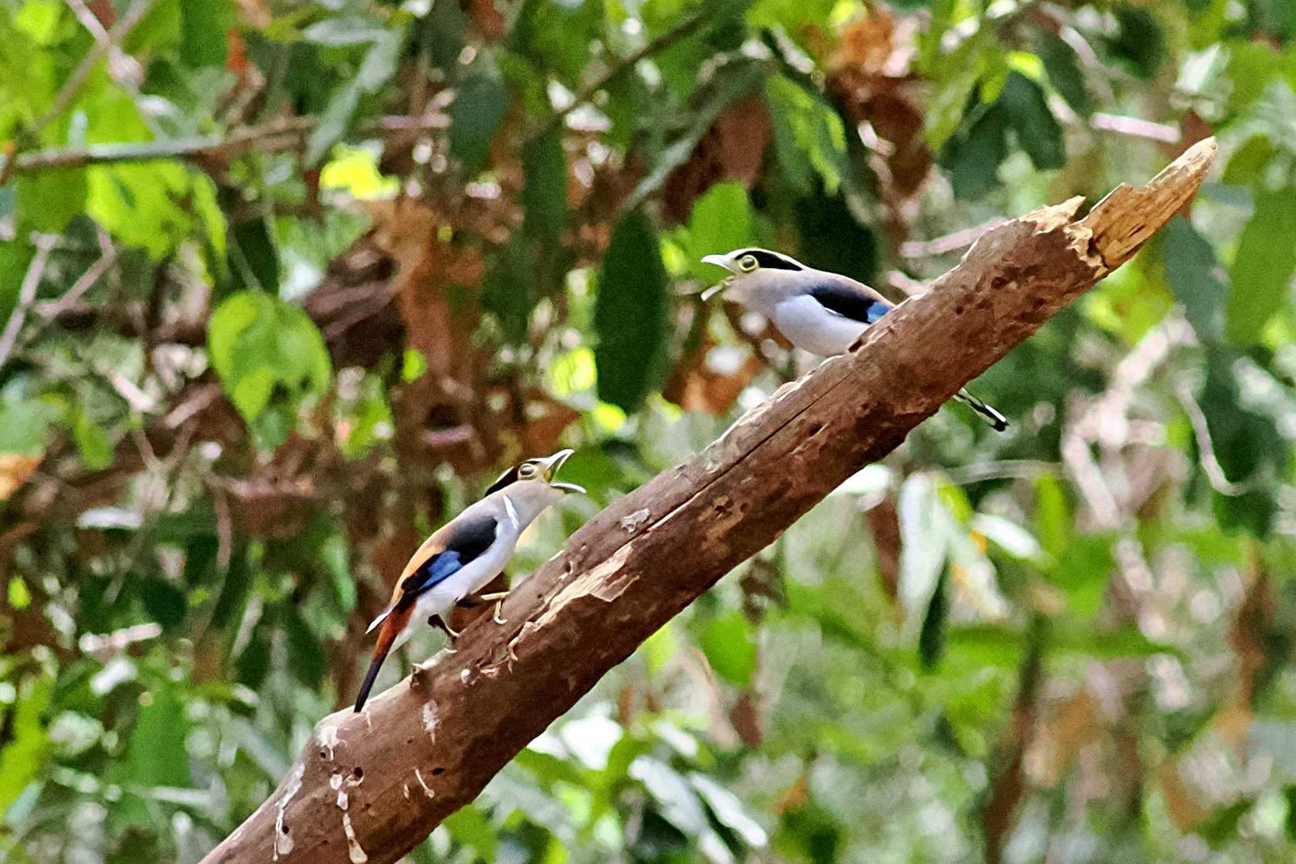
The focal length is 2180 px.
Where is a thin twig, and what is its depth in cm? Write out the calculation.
Location: (217, 145)
Endpoints: (14, 164), (446, 118)
Span in the image = √((446 − 14)² + (164 − 118)²) = 434 px
True span ≈ 31.3 cm
Depth = focal length × true span / span in the image = 2180 × 31.3 / 434 = 157.2 cm
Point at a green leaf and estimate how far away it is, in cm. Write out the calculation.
Location: (630, 314)
Endpoints: (625, 409), (635, 210)
Span in the image = √((635 − 625)² + (409 − 210)²) = 199 px
True span ≈ 13.1 cm
Depth = focal length × true span / span in the image = 2180 × 13.1 / 199 = 143.5 cm
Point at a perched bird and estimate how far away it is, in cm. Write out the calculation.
Location: (812, 306)
Endpoints: (705, 257), (1006, 420)
Span in the image = √((1006 − 705)² + (420 − 257)²) = 342 px
True span ≈ 15.6 cm
Depth = focal length × true span / span in the image = 2180 × 15.6 / 342 = 99.4 cm
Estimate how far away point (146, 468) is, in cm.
191.0
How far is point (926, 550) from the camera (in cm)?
160.6
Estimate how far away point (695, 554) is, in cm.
97.4
